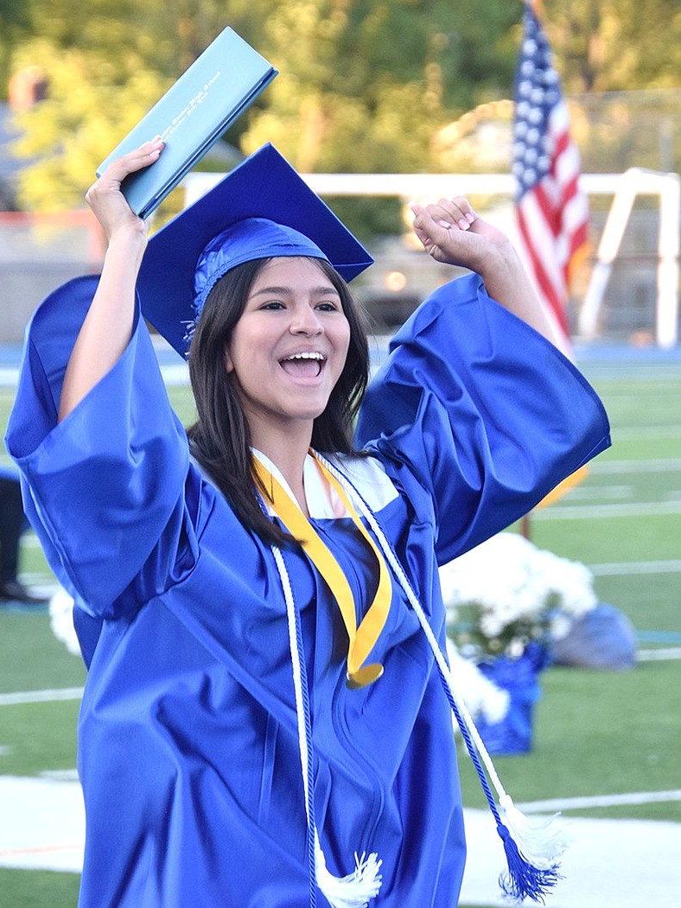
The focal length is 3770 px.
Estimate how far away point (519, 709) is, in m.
12.672
